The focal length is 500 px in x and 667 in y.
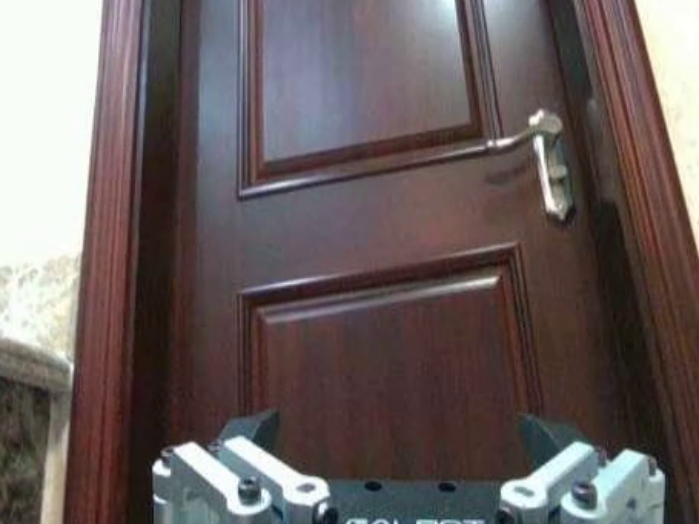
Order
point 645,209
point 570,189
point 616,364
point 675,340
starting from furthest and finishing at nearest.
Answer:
point 570,189, point 616,364, point 645,209, point 675,340

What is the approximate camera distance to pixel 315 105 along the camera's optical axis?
863 mm

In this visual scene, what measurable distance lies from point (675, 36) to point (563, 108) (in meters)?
0.166

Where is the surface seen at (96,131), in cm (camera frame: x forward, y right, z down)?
(77.3, -38.4, -14.9)

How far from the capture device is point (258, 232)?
81.9 centimetres

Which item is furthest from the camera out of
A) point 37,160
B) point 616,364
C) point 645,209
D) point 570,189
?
point 37,160

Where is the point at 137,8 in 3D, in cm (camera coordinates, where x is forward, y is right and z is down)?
(83.2, -34.7, -31.3)

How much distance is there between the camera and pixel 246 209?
2.734 feet

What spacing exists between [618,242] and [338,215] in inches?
16.12

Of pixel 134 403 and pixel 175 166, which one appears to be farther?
pixel 175 166

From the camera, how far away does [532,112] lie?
793 mm

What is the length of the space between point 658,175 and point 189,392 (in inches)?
27.42

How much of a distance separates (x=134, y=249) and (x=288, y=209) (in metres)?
0.233

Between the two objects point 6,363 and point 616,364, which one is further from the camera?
point 616,364

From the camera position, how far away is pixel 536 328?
707 millimetres

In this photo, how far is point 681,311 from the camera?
57.4 cm

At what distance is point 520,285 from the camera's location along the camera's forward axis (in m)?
0.726

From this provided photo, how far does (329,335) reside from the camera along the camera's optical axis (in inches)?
29.78

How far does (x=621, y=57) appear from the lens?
2.211 feet

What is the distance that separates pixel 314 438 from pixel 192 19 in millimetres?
635

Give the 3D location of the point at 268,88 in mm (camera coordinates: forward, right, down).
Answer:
(888, -143, -231)

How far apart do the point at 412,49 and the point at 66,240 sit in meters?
0.590
